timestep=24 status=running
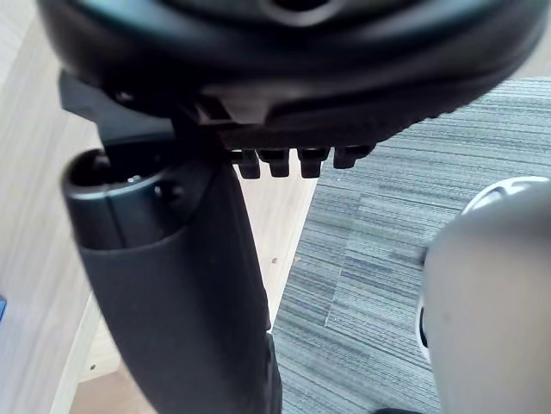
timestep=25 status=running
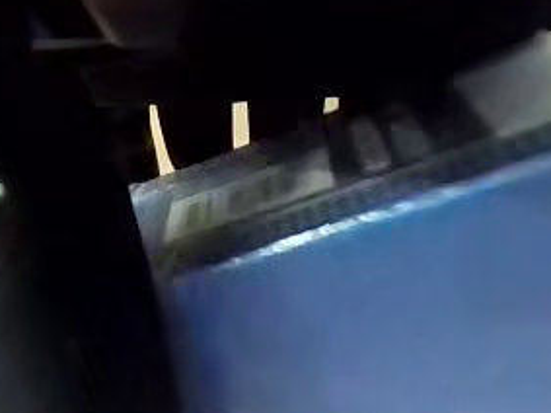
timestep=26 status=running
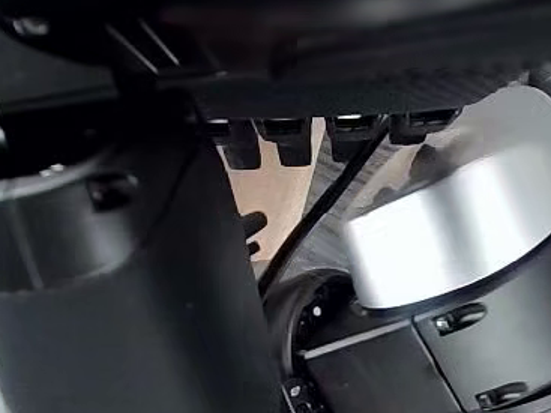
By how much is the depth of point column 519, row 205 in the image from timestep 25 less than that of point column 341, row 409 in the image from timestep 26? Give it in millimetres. 101 millimetres
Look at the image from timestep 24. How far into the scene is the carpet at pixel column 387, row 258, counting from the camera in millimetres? 558 millimetres
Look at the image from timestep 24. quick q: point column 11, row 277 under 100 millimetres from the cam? no
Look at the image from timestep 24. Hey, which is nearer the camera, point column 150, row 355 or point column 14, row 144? point column 150, row 355
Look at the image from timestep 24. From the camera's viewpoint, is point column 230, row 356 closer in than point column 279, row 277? yes
